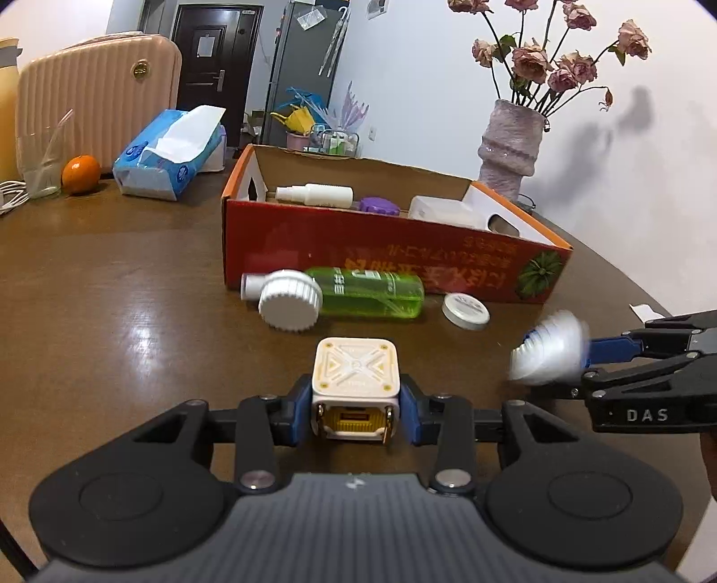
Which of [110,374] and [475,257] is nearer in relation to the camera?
[110,374]

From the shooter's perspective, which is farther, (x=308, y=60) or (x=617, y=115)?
(x=308, y=60)

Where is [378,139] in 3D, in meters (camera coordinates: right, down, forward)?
(0.122, -0.916, 1.775)

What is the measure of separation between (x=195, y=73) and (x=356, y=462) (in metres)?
4.97

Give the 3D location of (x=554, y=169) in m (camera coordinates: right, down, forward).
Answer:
(0.525, -0.345, 0.731)

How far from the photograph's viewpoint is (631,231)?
0.54m

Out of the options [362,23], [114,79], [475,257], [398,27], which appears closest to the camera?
[475,257]

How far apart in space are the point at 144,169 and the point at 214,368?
0.981 feet

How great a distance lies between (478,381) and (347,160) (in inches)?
12.89

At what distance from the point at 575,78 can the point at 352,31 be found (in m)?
2.53

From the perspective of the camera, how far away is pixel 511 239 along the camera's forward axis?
0.26 meters

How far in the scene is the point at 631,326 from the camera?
349 mm

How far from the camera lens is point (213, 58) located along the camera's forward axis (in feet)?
10.90

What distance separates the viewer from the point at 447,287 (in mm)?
283

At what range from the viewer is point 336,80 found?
8.173 ft

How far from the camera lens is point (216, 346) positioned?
191 millimetres

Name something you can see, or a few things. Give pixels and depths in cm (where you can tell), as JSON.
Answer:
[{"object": "glass", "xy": [43, 166]}, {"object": "brown table", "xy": [112, 292], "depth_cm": 20.5}, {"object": "tissue pack", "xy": [173, 153], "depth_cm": 33.7}, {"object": "pink suitcase", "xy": [99, 90]}]

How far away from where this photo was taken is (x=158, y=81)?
0.36 m
